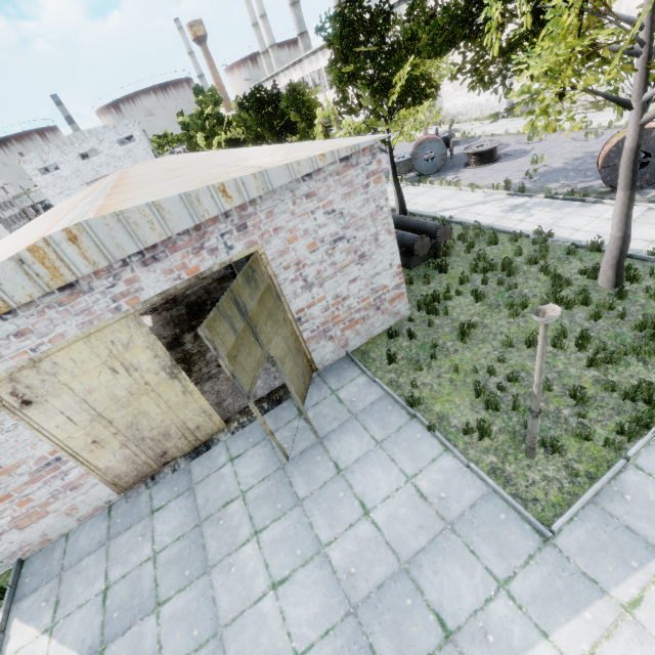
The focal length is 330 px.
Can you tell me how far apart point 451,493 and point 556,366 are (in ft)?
12.4

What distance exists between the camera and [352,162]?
7.37 metres

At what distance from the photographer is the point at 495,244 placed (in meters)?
11.8

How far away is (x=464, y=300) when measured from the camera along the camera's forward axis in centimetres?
999

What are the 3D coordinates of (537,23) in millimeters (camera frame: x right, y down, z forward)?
(3627, -5251, 5648)

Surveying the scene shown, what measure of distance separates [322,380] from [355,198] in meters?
4.81

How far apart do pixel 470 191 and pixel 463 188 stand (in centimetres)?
54

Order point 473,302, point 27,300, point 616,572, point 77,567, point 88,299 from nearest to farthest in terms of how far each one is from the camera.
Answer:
point 616,572 → point 27,300 → point 88,299 → point 77,567 → point 473,302

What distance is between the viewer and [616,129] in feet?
55.9

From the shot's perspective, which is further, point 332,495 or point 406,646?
point 332,495

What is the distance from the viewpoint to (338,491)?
6.54 metres

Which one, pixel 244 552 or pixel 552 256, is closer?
pixel 244 552

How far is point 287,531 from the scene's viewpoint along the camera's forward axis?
6238 mm

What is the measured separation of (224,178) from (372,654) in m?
8.12

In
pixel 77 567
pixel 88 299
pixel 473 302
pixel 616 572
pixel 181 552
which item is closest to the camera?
pixel 616 572

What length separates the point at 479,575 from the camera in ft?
16.1

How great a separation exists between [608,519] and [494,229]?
976 centimetres

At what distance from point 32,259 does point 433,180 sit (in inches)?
769

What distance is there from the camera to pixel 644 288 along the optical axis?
8023 millimetres

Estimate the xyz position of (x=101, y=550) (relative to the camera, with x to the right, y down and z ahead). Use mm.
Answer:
(-4899, 4832, 7109)

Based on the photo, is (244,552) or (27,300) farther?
(244,552)

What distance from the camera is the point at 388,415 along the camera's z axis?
7.59 metres

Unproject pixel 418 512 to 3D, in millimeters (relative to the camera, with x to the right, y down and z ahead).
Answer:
(1609, 3281, 5816)
